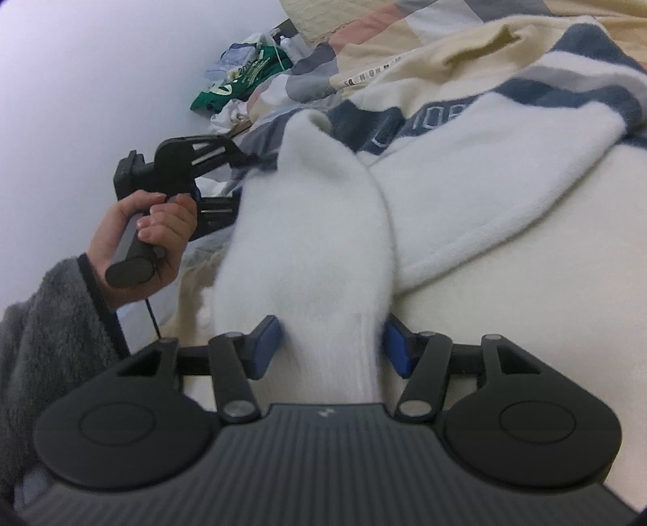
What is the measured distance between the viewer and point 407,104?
0.371 metres

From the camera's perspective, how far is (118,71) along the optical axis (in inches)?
35.28

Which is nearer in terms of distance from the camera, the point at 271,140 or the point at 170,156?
the point at 170,156

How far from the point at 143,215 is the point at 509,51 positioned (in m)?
0.504

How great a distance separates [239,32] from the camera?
1189 mm

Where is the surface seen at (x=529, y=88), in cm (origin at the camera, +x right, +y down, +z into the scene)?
(19.5, -15.8, 21.3)

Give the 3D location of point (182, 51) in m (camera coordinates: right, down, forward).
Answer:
(-0.706, -0.956, 1.073)

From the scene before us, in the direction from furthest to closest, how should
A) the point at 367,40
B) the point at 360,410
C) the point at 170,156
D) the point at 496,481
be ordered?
1. the point at 367,40
2. the point at 170,156
3. the point at 360,410
4. the point at 496,481

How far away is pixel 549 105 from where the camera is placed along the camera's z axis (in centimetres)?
18.4

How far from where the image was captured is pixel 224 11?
3.616 ft

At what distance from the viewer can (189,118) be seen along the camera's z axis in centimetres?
116.5

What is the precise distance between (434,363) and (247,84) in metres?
1.322

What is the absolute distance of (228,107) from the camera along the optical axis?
1.112 metres

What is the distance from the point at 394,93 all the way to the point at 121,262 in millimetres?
393

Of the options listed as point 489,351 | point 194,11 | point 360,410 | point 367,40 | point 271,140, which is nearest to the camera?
point 360,410

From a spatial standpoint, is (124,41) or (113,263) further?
(124,41)

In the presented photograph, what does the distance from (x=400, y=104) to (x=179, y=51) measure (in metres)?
1.308

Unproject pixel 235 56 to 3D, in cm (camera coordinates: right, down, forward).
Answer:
(-43.6, -89.6, 112.1)

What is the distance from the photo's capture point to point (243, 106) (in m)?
1.117

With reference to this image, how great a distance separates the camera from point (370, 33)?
0.635m

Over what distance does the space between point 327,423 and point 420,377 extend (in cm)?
2.9

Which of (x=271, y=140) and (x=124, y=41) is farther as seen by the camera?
(x=124, y=41)

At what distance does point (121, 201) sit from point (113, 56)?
129.0cm
